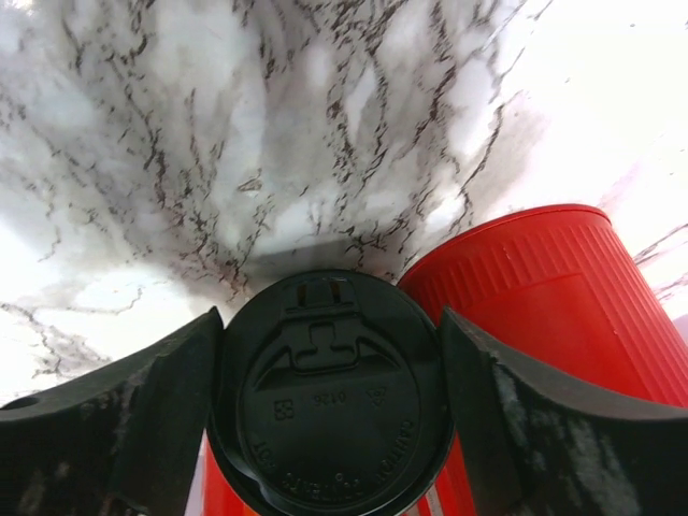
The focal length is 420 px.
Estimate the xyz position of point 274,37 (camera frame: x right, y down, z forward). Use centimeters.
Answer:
(-1.4, -4.4, 8.3)

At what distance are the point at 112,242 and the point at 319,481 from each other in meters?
0.093

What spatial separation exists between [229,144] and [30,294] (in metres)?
0.095

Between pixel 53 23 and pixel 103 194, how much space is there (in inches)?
1.80

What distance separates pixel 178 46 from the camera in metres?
0.080

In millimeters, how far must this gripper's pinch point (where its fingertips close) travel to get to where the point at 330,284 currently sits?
14

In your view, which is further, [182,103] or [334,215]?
[334,215]

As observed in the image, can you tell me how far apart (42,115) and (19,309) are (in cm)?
9.4

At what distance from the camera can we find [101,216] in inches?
4.57

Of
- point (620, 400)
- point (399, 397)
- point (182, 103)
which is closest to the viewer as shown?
point (620, 400)

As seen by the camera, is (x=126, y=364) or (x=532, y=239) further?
(x=532, y=239)

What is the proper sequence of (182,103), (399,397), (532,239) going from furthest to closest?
(532,239) > (399,397) > (182,103)

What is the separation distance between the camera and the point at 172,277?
0.152 meters

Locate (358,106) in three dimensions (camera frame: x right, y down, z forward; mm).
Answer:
(3, -37, 103)

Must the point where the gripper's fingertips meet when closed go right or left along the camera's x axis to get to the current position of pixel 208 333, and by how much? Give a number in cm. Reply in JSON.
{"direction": "left", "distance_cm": 3.5}

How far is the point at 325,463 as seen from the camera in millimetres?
119

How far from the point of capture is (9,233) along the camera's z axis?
0.114m

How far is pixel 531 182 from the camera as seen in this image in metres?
0.148

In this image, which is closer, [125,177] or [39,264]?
[125,177]

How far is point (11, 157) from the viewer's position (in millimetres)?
93

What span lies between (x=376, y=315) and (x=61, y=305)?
0.114 meters

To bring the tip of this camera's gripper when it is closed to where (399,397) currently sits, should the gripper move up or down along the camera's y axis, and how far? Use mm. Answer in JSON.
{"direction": "down", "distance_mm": 21}

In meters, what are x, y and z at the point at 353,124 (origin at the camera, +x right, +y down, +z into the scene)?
(0.002, -0.035, 0.107)

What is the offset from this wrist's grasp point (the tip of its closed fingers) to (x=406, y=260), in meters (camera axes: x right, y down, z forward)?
(0.032, -0.019, 0.031)

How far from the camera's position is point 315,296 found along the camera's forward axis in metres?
0.138

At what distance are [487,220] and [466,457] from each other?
91 mm

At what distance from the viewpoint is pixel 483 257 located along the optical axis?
0.160 meters
